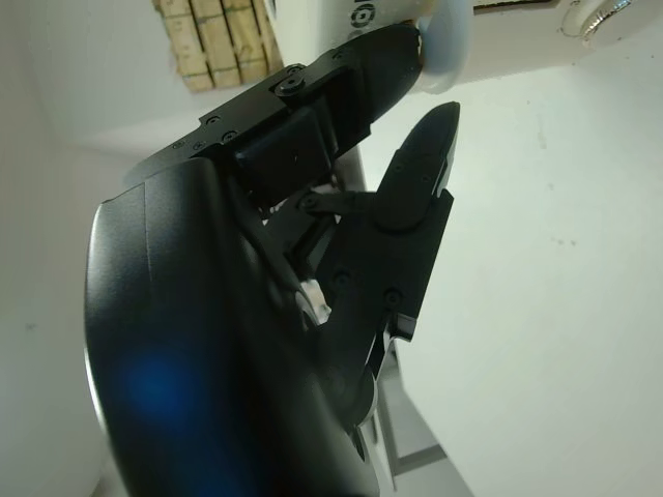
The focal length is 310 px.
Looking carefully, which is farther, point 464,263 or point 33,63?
point 33,63

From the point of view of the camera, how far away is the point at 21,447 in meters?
2.186

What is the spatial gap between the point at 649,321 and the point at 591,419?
0.117m

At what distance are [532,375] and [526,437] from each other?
0.096 m

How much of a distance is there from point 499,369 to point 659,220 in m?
0.251

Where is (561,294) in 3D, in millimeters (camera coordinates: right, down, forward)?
(182, 41, 234)

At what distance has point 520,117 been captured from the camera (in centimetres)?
22.1

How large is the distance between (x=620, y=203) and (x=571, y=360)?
0.459 ft

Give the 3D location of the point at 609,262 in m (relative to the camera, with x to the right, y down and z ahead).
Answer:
(0.178, 0.014, 0.189)

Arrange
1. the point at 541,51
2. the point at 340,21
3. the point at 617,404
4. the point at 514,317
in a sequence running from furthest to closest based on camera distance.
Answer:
1. the point at 514,317
2. the point at 617,404
3. the point at 541,51
4. the point at 340,21

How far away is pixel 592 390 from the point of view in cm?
23.1

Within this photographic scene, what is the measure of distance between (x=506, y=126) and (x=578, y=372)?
20.1 cm

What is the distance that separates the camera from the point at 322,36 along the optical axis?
0.315ft

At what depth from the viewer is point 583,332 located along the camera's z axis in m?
0.223

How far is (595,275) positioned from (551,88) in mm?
125

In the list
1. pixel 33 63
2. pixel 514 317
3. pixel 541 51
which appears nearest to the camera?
pixel 541 51

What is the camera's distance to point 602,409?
8.83 inches

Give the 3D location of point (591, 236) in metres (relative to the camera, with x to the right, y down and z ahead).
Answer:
(0.172, -0.003, 0.196)

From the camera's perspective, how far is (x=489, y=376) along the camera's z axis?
37.3cm

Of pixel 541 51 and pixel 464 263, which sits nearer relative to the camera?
pixel 541 51

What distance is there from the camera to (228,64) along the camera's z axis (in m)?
2.682

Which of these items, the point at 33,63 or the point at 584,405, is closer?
the point at 584,405

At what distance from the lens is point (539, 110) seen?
8.09 inches
